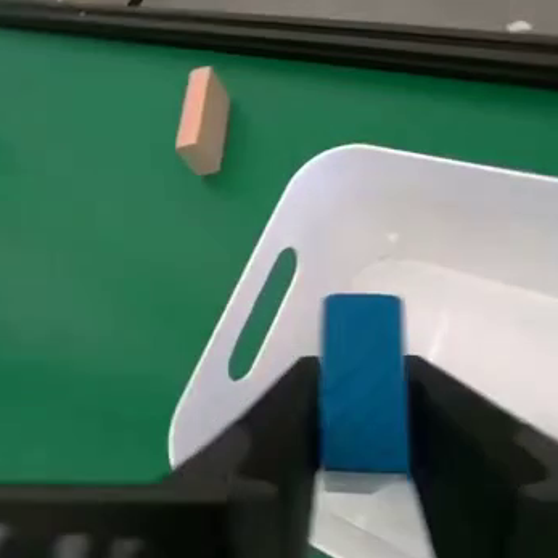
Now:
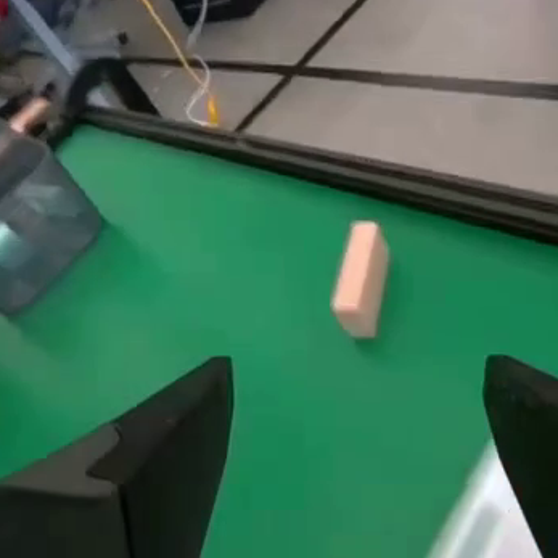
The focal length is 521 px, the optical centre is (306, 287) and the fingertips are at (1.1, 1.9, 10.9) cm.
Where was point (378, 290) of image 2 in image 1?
[221, 128]
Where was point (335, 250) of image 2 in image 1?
[176, 98]
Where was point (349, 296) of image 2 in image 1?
[189, 134]
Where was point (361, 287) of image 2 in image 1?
[199, 124]
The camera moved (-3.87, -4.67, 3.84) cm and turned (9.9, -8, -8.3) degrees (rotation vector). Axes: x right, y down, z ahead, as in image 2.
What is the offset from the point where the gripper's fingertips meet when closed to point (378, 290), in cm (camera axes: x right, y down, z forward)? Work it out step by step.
Match in image 1: (221, 128)
Lens distortion: small
With the camera's turn undone = (221, 128) rotated by (-9.9, 8, 8.3) degrees = (312, 218)
Parallax in y = 218 - 290 = -72 px
Pixels from centre = 218 - 287 = -69 px
Depth = (focal length * move down - pixels from centre * move ahead) / parallax = (521 * (-4.67) - (-69) * 3.84) / (-72) = (-2433.07 - (-264.96)) / (-72) = -2168.11 / (-72) = 30.1 cm
Right of the camera = (x - centre x) * depth / focal length = (378 - 306) * 30.1 / 521 = 4.2 cm
Down from the camera = (y - centre y) * depth / focal length = (290 - 287) * 30.1 / 521 = 0.2 cm
From the fingertips = (right, down, depth) - fingertips = (4.2, 0.2, 30.1) - (1.1, 1.9, 10.9) = (3.1, -1.7, 19.2) cm
Would closing now pinch that exact spot? no
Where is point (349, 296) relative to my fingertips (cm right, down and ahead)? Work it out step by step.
Match in image 1: (189, 134)
Lens distortion: small
With the camera's turn undone = (189, 134) rotated by (-9.9, 8, 8.3) degrees = (282, 220)
Parallax in y = 220 - 296 = -76 px
Pixels from centre = 220 - 287 = -67 px
Depth = (focal length * move down - pixels from centre * move ahead) / parallax = (521 * (-4.67) - (-67) * 3.84) / (-76) = (-2433.07 - (-257.28)) / (-76) = -2175.79 / (-76) = 28.6 cm
Right of the camera = (x - centre x) * depth / focal length = (349 - 306) * 28.6 / 521 = 2.4 cm
Down from the camera = (y - centre y) * depth / focal length = (296 - 287) * 28.6 / 521 = 0.5 cm
From the fingertips = (right, down, depth) - fingertips = (2.4, 0.5, 28.6) - (1.1, 1.9, 10.9) = (1.3, -1.4, 17.7) cm
Would closing now pinch that exact spot? no
